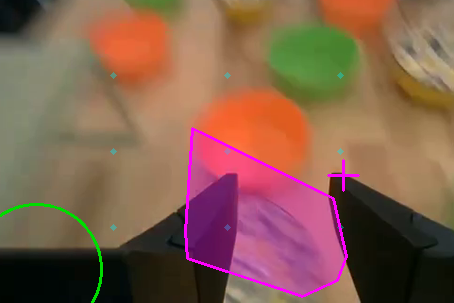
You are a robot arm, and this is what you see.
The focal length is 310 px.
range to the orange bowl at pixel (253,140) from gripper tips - 243 mm.
